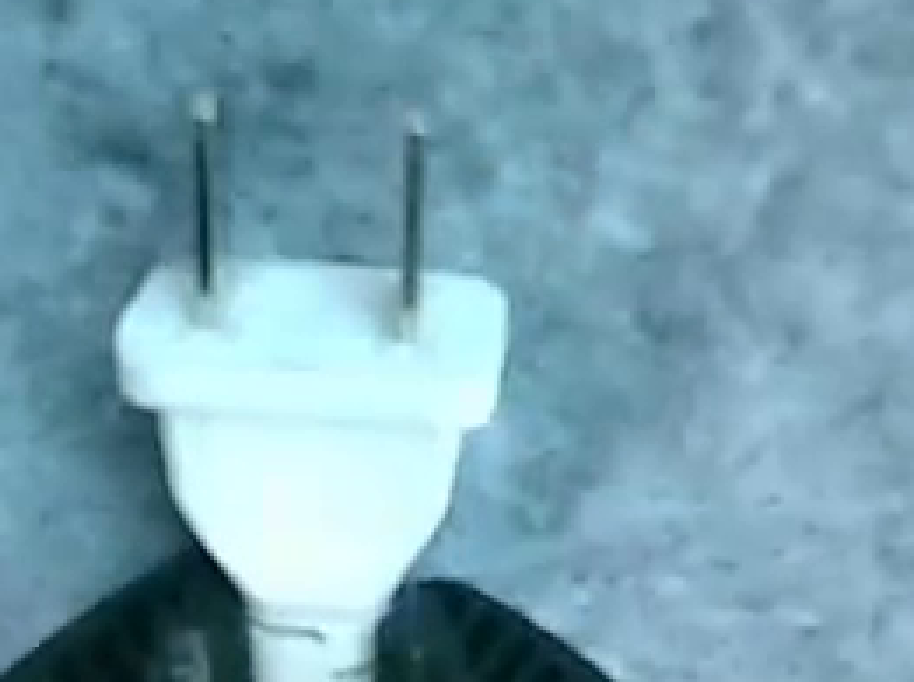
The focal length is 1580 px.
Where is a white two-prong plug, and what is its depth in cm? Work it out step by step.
Location: (316, 389)
Opposite edges: (119, 373), (453, 488)
Apparent size = sqrt((453 - 119)^2 + (488 - 373)^2) = 353 px
Real size: about 2.4 cm
Distance from the camera = focal length * real size / apparent size = 1580 * 2.4 / 353 = 10.7 cm
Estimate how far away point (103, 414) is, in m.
0.12
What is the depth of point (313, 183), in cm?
11.7
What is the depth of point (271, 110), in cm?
11.5
